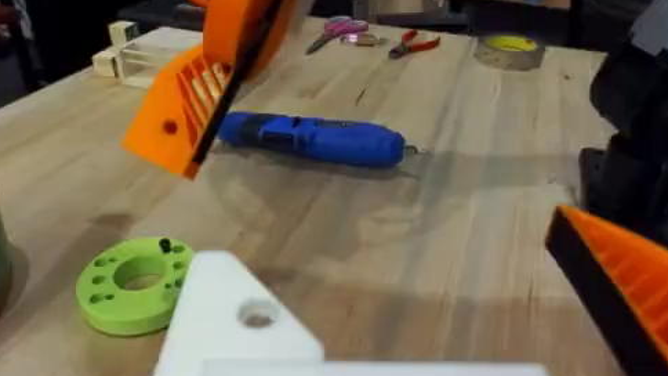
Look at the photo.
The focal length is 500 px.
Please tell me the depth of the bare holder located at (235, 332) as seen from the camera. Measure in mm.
128mm.
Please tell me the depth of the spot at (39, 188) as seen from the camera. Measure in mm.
489mm.
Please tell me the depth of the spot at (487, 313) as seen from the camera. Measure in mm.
376mm.
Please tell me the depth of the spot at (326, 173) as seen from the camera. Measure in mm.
528mm.
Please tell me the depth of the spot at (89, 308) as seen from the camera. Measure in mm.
339mm.
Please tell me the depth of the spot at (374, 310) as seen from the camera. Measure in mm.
374mm.
